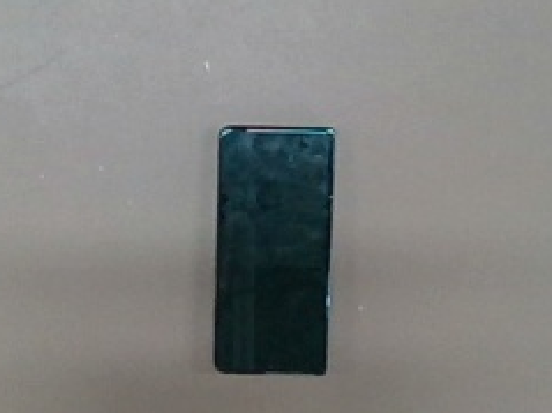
**I need the length of the phone located at (276,171). Round it.**
around 6 inches

**The phone located at (276,171) less wide than 5 inches? Answer yes or no.**
yes

**the depth at the phone located at (276,171)? Round it.**
around 22 inches

